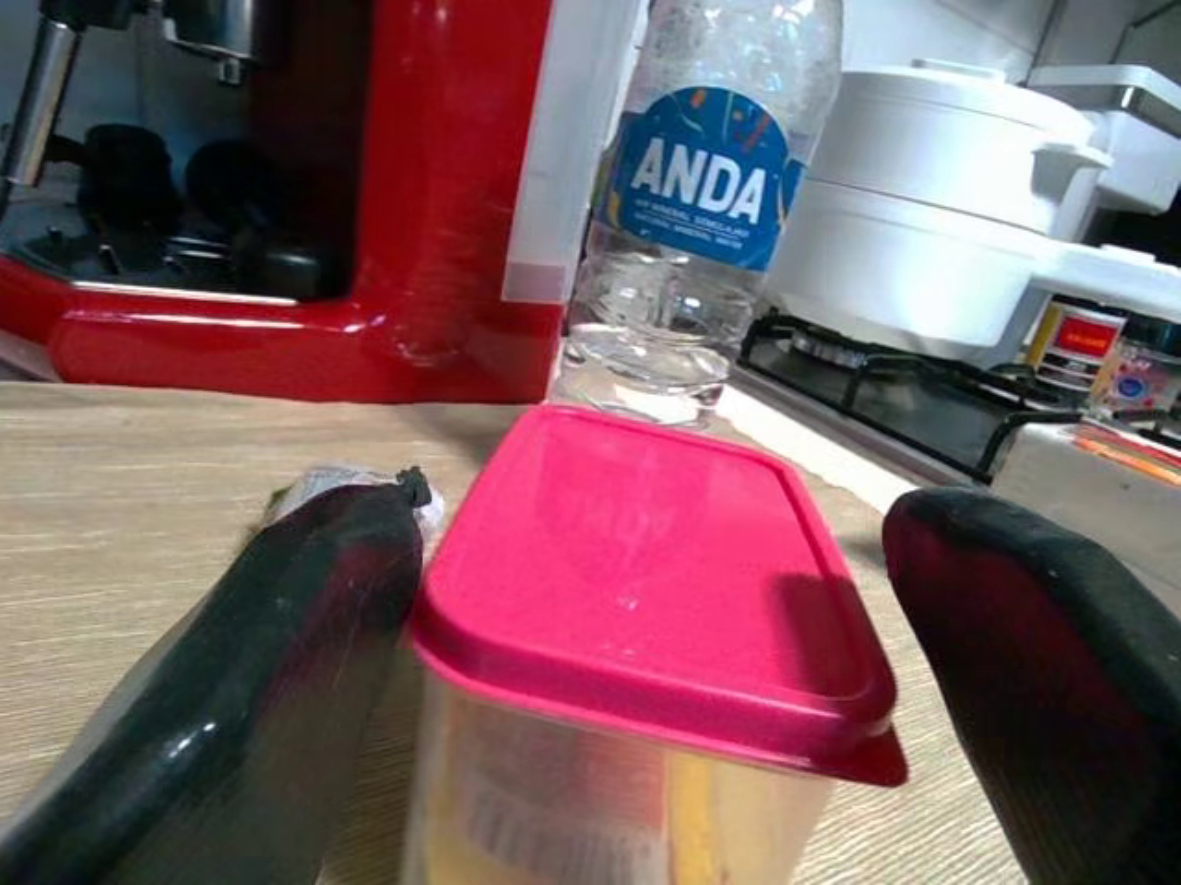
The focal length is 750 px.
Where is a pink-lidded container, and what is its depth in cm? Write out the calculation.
Location: (646, 640)
Edge pixels: (416, 645), (879, 645)
Span in pixels = 879 - 416 = 463 px
True span ≈ 5.5 cm
Distance = focal length × true span / span in pixels = 750 × 5.5 / 463 = 8.9 cm
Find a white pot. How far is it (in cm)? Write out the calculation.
Location: (949, 137)
Edge pixels: (950, 209), (982, 70)
Span in pixels = √((982 - 950)² + (209 - 70)²) = 143 px
True span ≈ 7.9 cm
Distance = focal length × true span / span in pixels = 750 × 7.9 / 143 = 41.4 cm
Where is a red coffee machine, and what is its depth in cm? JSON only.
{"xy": [392, 106], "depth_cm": 26.0}
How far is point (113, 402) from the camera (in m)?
0.24
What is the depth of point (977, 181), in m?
0.43
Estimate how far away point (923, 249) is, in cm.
44.7
